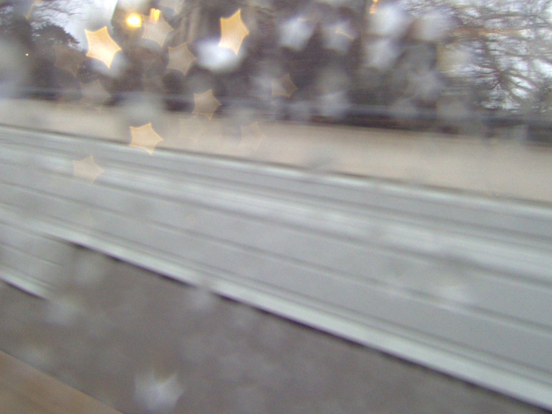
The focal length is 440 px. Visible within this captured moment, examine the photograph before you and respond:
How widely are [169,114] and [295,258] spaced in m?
10.8

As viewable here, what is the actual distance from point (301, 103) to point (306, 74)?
171 millimetres

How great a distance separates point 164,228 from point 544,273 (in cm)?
206

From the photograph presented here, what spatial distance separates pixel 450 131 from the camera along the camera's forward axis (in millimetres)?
9268

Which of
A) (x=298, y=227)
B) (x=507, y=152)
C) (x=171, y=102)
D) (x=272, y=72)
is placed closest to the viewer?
(x=298, y=227)

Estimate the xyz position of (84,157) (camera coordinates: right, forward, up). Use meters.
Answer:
(-1.46, 3.25, 0.36)

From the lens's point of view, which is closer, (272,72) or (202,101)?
(272,72)

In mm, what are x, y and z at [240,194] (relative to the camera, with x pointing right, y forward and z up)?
(-210, 2544, 70)

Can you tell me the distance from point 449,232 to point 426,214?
13cm

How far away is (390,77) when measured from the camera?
2.26 meters

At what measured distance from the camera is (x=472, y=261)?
1.96m

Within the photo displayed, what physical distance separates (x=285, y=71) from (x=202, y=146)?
9.43m

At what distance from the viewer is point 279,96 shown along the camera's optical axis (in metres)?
2.59

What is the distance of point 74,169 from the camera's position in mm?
3266

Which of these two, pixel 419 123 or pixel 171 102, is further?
pixel 171 102

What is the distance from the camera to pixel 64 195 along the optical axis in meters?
3.28

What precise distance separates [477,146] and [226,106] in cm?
644

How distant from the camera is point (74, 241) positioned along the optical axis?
319 centimetres

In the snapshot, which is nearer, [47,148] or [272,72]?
[272,72]

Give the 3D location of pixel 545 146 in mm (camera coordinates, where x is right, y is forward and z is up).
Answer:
(5532, 9316, 1185)

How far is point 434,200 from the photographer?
2.08m

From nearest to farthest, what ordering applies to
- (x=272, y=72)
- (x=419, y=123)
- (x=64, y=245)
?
(x=272, y=72) < (x=64, y=245) < (x=419, y=123)

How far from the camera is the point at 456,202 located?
2.03 metres
